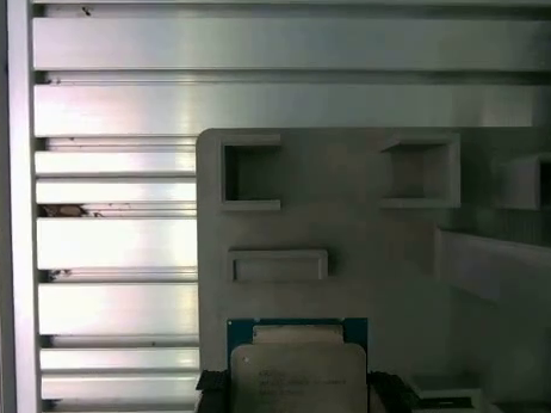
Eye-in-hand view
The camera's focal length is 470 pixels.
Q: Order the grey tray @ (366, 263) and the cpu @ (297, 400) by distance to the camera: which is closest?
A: cpu
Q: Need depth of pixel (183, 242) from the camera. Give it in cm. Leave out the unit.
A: 28.4
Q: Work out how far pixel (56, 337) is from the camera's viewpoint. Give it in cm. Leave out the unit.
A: 28.4
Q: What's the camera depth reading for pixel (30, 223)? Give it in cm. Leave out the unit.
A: 27.9
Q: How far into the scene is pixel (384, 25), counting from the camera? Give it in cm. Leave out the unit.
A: 28.4
